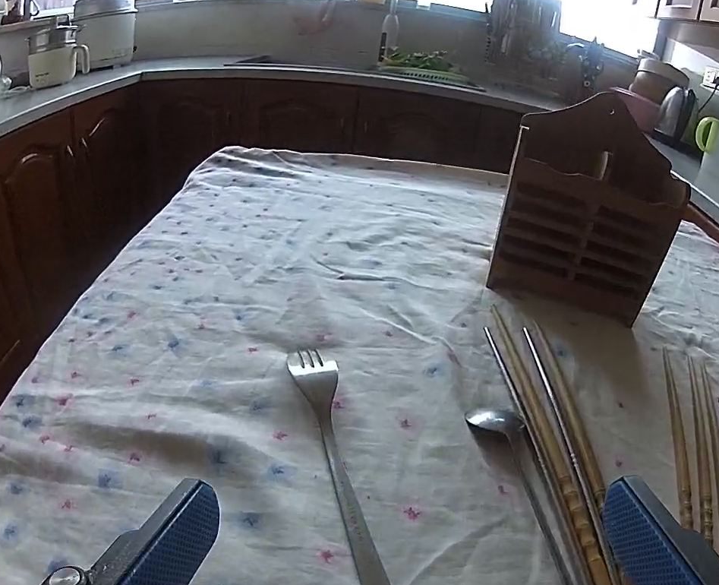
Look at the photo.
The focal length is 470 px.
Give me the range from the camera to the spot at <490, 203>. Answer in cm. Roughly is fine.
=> around 56 centimeters
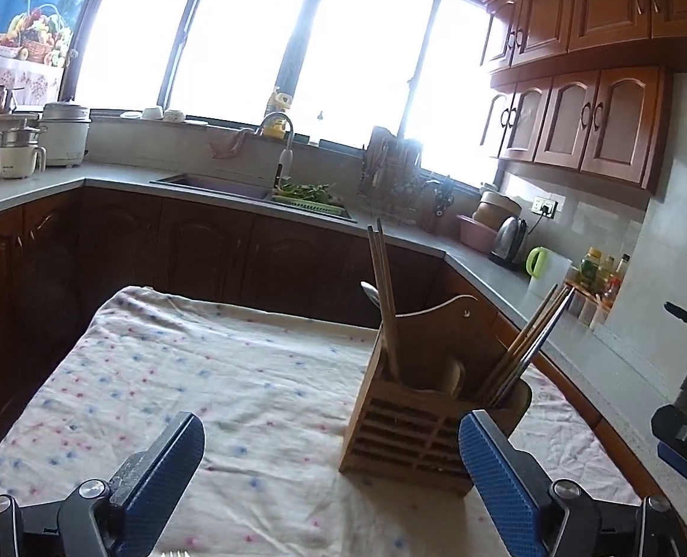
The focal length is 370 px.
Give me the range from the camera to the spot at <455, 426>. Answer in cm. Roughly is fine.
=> around 29 centimeters
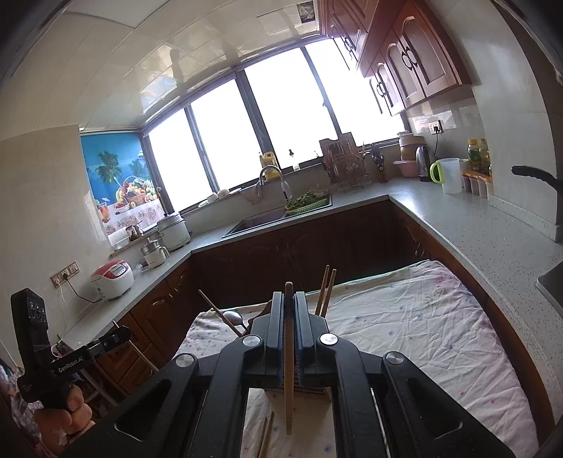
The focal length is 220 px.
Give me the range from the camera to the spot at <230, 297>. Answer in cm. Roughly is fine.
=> around 163 centimeters
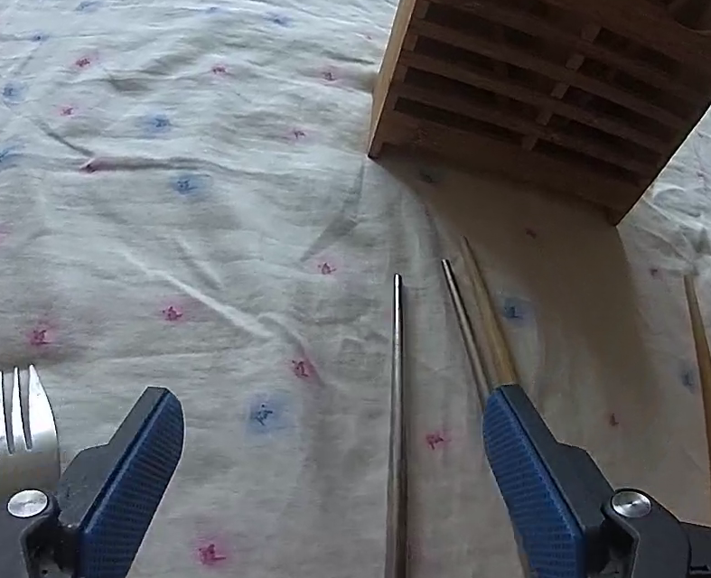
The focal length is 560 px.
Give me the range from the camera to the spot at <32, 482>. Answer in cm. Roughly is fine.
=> around 12 centimeters
